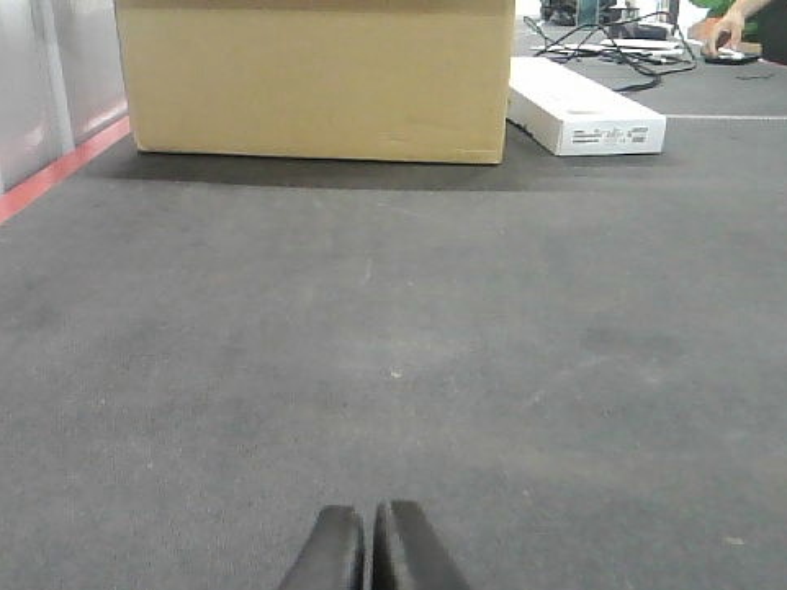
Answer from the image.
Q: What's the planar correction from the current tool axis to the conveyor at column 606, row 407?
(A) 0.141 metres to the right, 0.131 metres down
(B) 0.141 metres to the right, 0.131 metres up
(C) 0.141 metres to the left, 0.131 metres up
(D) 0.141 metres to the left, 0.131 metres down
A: A
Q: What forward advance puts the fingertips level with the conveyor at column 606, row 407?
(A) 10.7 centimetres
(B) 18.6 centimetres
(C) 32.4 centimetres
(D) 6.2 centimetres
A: C
